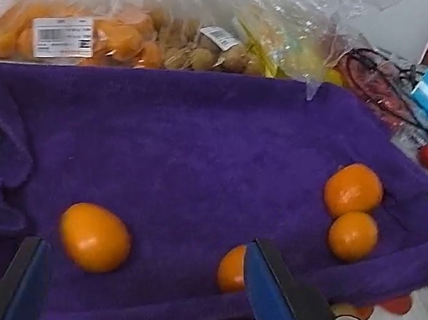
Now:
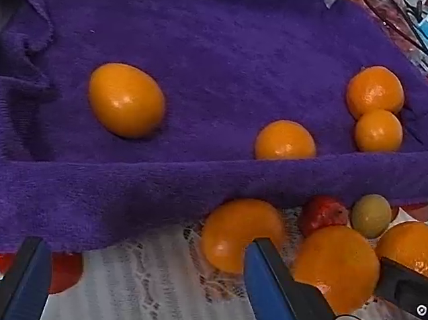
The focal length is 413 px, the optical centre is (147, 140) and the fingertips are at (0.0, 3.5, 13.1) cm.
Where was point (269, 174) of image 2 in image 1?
[221, 309]
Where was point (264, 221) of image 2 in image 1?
out of view
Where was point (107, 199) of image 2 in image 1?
out of view
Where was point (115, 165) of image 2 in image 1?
[74, 314]
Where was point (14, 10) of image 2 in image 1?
out of view
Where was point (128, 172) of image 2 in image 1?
out of view
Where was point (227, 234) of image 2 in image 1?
out of view
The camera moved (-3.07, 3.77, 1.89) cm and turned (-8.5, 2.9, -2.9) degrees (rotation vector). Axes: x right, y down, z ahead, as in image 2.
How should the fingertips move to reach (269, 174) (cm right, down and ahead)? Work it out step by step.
In image 1: (221, 309)
Lens distortion: large, but it mostly cancels out here
With the camera's turn undone = (221, 309) rotated by (8.5, -2.9, 2.9) degrees = (190, 243)
Parallax in x = 190 − 269 = -79 px
Pixels from centre = 190 − 147 = 43 px
Depth = (focal length × move right − pixels from centre × move ahead) / parallax = (413 × (-3.07) − 43 × 1.89) / (-79) = (-1267.91 − 81.27) / (-79) = -1349.18 / (-79) = 17.1 cm
Right of the camera ≈ 5.2 cm
Down from the camera ≈ 1.5 cm
Offset = (right, down, depth) − fingertips = (5.2, 1.5, 17.1) − (0.0, 3.5, 13.1) = (5.2, -2.0, 4.0) cm
Between the fingers? no
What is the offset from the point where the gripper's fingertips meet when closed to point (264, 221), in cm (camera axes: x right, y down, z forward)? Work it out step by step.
In image 1: out of view, so can't triangulate
Estimated depth ≈ 16.2 cm
Right of the camera ≈ 4.8 cm
Down from the camera ≈ 3.3 cm
Offset = (right, down, depth) − fingertips = (4.8, 3.3, 16.2) − (0.0, 3.5, 13.1) = (4.8, -0.2, 3.1) cm
Between the fingers? no
